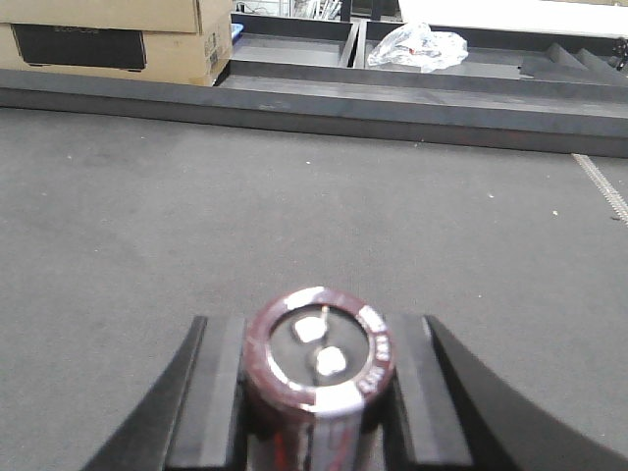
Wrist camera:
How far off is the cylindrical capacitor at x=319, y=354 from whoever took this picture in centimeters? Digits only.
9
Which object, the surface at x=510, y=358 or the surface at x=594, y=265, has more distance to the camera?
surface at x=594, y=265
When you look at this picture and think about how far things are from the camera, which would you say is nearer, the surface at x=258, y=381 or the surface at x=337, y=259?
surface at x=258, y=381
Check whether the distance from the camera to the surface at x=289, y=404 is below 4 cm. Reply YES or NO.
NO
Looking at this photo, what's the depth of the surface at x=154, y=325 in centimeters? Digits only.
55
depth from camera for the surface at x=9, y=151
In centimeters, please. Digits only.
85
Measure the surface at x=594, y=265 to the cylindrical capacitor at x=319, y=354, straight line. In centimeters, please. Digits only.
67
